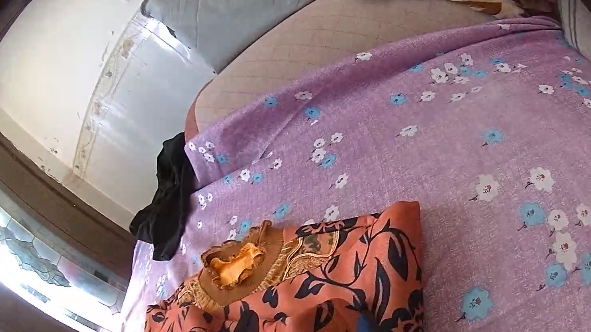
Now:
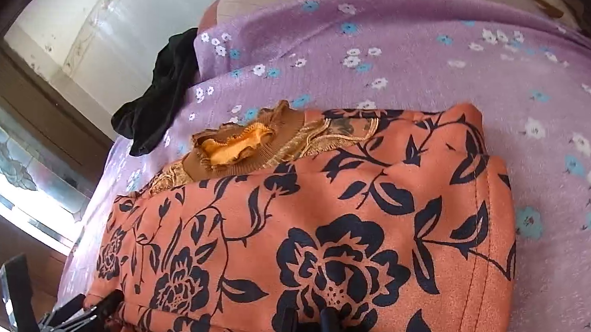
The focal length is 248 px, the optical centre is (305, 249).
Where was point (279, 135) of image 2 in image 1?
[267, 255]
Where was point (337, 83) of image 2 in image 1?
[308, 186]
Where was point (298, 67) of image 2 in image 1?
[276, 169]
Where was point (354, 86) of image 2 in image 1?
[322, 188]
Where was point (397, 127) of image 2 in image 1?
[352, 239]
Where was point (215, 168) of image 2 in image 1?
[224, 288]
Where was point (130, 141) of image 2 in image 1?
[151, 246]
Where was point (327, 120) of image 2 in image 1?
[300, 239]
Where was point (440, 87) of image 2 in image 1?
[394, 171]
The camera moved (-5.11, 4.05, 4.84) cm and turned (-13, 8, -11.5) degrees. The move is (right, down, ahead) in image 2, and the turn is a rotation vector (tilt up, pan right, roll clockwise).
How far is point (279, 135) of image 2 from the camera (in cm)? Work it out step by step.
Same point in image 1: (267, 255)
Lens distortion: too large to triangulate
Estimated depth ≈ 21.3 cm
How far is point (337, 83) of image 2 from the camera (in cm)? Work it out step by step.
Same point in image 1: (308, 186)
Lens distortion: too large to triangulate
Estimated depth ≈ 23.5 cm
